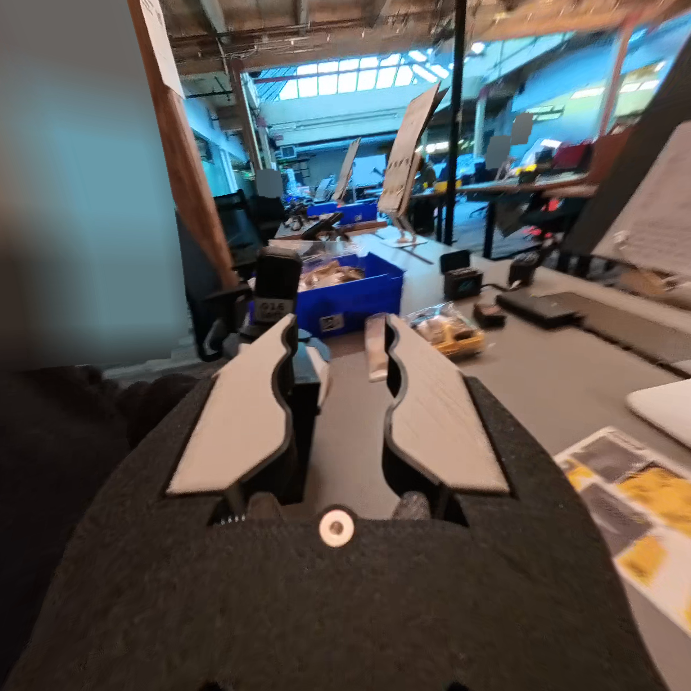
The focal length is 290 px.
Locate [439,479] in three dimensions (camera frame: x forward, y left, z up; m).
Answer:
(0.064, -0.021, -0.030)

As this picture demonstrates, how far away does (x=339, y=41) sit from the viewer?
4772mm

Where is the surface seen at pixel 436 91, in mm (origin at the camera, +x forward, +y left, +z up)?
(1061, -331, 930)

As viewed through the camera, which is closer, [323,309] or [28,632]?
[28,632]

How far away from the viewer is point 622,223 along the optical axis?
0.31 m

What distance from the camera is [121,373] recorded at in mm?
2072

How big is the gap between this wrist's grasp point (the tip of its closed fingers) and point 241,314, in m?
1.09

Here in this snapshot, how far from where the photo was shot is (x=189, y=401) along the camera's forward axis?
84 millimetres

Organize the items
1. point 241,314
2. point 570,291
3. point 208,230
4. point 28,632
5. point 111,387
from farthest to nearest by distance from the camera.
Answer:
1. point 208,230
2. point 241,314
3. point 570,291
4. point 111,387
5. point 28,632

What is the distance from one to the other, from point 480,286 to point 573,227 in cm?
26.5

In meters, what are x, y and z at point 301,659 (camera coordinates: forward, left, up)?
(0.039, 0.006, -0.042)

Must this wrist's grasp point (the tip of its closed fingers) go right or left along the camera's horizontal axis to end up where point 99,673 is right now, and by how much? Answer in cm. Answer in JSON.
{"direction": "left", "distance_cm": 3.2}

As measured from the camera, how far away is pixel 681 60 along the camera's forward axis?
29.1 centimetres

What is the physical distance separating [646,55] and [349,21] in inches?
184.80

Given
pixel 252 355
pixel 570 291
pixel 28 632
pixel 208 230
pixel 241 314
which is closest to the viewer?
pixel 252 355

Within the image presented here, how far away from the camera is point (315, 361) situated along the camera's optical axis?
9.70 inches

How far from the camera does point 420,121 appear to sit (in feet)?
3.71

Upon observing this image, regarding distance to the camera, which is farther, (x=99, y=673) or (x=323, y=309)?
(x=323, y=309)

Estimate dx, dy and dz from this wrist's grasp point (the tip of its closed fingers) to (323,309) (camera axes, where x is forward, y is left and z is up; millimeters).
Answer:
(364, 39, 50)

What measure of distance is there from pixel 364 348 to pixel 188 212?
1.69m

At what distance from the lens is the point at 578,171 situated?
268.4 centimetres

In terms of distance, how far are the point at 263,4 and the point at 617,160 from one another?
625.2cm

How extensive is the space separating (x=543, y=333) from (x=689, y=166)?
25.4cm

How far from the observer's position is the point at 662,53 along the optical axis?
4401mm

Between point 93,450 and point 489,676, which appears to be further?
point 93,450

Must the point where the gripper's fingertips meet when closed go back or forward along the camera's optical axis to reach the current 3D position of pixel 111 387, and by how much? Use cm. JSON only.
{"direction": "forward", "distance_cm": 20.5}

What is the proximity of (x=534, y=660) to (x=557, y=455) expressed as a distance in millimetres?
308
